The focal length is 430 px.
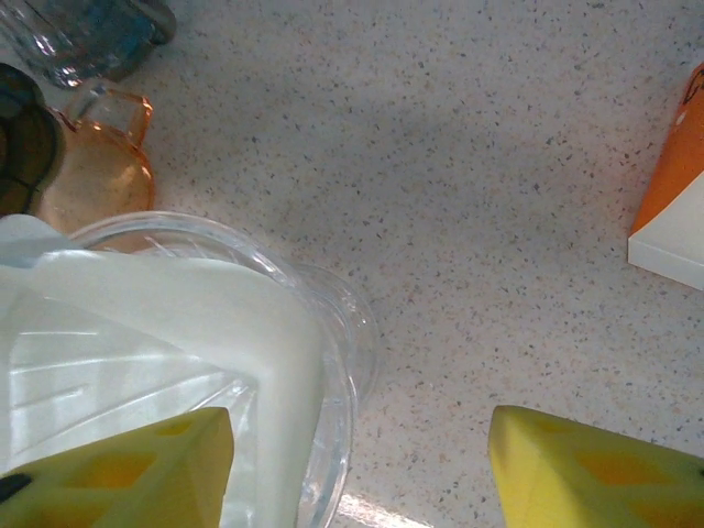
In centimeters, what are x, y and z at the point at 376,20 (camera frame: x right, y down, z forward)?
(1.6, -17.1, 29.5)

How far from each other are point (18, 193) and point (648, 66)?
0.37 meters

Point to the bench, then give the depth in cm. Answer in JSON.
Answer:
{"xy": [461, 164], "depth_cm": 27.9}

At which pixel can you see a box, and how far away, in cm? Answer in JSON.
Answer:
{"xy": [671, 220], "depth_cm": 22.6}

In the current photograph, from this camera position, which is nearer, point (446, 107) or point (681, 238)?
point (681, 238)

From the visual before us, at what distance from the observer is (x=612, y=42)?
0.28 meters

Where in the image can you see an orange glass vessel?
[99,187]

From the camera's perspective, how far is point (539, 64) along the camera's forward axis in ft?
0.92

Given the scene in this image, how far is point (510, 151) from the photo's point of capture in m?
0.28

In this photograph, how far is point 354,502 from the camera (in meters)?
0.27

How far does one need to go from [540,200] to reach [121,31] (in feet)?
0.95

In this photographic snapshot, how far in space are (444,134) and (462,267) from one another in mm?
88

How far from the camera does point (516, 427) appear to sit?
79mm

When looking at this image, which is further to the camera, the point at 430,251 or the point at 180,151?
the point at 180,151

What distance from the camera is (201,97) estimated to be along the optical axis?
303mm

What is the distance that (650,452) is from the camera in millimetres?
68

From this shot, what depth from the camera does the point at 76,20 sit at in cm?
25.5

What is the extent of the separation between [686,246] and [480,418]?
155 millimetres

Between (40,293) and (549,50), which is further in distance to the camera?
(549,50)

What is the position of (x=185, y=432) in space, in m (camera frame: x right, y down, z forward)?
(-0.031, 0.030, 0.078)
